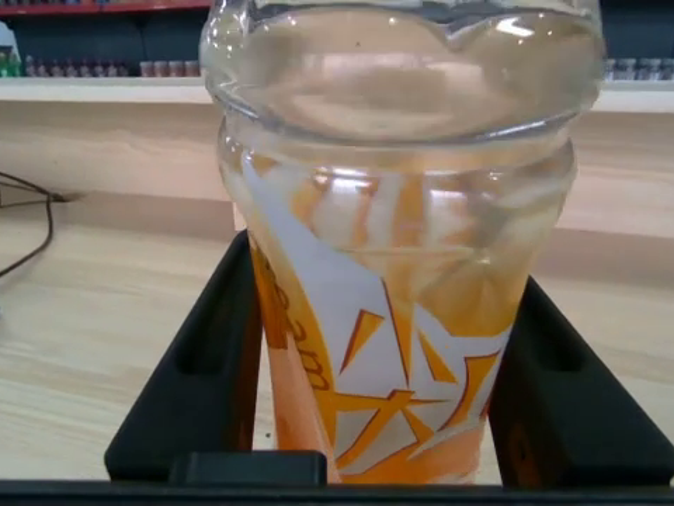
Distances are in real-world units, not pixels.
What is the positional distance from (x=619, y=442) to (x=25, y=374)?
39.3 centimetres

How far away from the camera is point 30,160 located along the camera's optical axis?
75.5cm

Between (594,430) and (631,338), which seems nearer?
(594,430)

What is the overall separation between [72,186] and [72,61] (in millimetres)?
1799

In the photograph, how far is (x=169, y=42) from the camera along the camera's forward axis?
2009mm

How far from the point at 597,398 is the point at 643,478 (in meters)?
0.013

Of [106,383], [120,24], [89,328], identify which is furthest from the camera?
[120,24]

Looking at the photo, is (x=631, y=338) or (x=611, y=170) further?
(x=611, y=170)

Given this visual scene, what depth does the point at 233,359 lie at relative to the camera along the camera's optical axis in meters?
0.082

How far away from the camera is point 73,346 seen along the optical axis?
0.371m

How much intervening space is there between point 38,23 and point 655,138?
2.543m

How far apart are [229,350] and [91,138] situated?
75.0 cm

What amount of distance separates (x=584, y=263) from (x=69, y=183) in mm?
764

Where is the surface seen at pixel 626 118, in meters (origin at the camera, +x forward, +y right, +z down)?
(0.483, 0.306, -0.142)

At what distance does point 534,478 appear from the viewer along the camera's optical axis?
0.245ft

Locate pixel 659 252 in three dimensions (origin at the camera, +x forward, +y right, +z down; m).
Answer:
(0.499, 0.351, -0.001)

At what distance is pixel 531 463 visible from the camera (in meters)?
0.075

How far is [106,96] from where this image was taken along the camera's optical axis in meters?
0.575

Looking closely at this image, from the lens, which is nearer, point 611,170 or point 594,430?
point 594,430

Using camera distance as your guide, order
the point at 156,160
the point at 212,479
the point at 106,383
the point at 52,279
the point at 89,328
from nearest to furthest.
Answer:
the point at 212,479 < the point at 106,383 < the point at 89,328 < the point at 52,279 < the point at 156,160

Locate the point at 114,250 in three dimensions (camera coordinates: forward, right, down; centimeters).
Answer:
(53.9, -26.2, -0.3)

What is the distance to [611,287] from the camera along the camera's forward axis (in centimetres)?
44.4

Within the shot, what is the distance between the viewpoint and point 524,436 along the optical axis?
78 millimetres
